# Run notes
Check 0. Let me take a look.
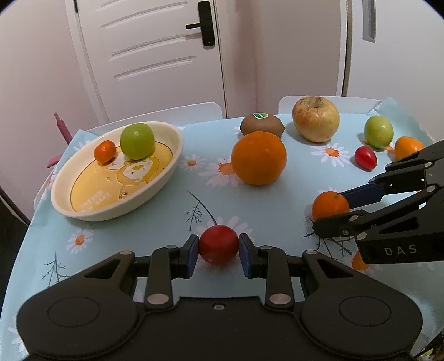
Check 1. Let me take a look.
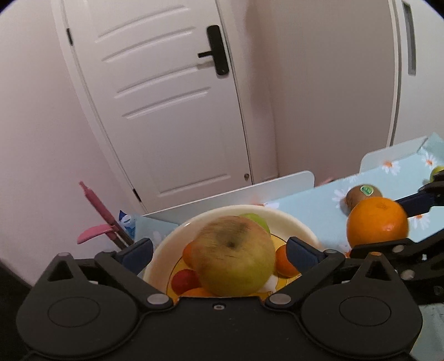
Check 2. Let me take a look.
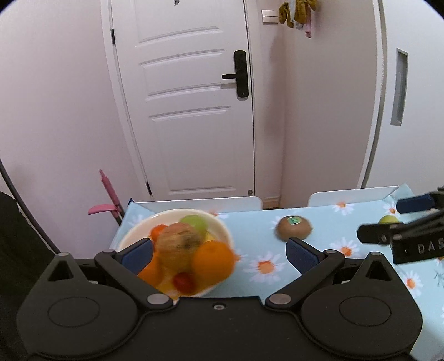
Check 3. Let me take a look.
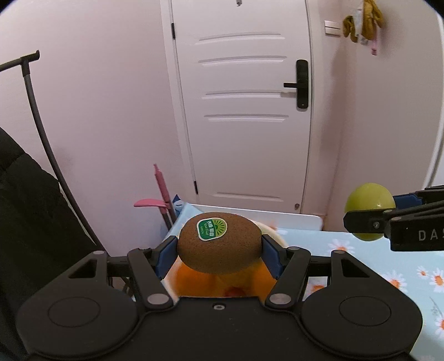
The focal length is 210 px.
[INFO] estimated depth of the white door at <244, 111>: 1.114 m
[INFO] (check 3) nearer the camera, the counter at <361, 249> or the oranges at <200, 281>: The oranges
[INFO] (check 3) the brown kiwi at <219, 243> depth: 0.129 m
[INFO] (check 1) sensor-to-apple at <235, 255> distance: 0.129 m
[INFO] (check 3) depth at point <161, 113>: 1.085 m
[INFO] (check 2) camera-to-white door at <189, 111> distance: 1.138 m
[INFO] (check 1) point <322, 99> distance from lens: 0.598 m
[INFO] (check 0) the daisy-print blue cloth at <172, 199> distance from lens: 0.227 m
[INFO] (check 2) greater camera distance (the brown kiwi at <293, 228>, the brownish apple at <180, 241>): The brown kiwi
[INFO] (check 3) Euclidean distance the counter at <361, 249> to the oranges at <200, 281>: 0.298 m
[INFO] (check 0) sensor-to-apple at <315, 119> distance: 0.246 m
